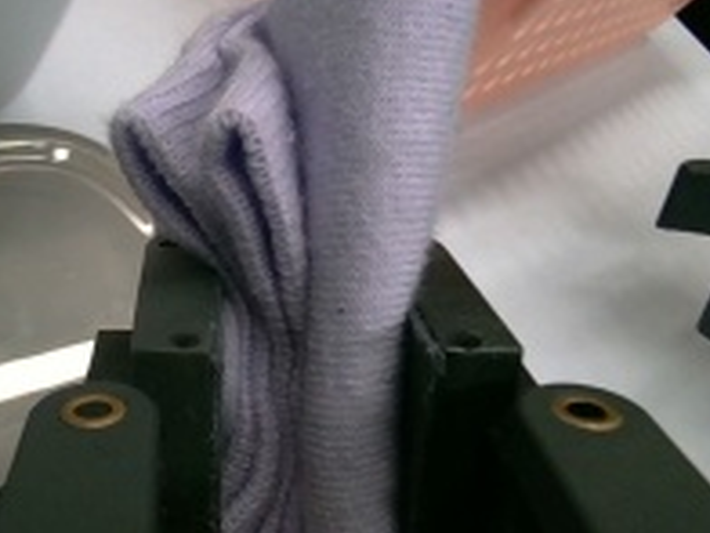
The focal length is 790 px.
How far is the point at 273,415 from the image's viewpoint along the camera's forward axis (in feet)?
0.299

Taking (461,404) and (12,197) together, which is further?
(12,197)

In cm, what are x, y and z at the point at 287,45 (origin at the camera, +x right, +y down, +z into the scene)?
(-0.7, -2.3, 8.4)

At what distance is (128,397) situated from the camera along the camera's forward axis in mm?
71

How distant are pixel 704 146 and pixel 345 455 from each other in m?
0.376

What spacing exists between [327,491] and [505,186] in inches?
8.70

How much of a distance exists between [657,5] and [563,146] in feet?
0.299

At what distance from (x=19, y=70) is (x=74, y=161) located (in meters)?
0.025

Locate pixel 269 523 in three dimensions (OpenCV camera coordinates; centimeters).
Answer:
(-1.0, 3.1, 9.3)

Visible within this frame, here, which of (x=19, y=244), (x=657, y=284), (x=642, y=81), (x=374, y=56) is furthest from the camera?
(x=642, y=81)

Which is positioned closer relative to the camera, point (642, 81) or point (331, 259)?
point (331, 259)

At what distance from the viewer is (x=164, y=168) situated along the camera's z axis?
0.293 ft

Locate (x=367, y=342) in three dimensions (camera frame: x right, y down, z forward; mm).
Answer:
(1, 8, 85)

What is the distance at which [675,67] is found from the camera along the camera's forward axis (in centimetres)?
45.3

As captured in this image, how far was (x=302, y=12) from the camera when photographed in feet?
0.268

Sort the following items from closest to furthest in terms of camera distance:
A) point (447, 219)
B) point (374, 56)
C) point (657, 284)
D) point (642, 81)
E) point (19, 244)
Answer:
point (374, 56) → point (19, 244) → point (447, 219) → point (657, 284) → point (642, 81)

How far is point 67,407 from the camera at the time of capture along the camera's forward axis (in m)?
0.068

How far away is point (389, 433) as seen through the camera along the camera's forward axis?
8.7cm

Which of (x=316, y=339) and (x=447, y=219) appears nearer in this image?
(x=316, y=339)

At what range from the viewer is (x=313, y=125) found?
0.084 meters

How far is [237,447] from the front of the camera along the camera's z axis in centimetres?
9.1

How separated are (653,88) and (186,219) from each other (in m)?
0.374

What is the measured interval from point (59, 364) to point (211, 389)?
0.285 ft
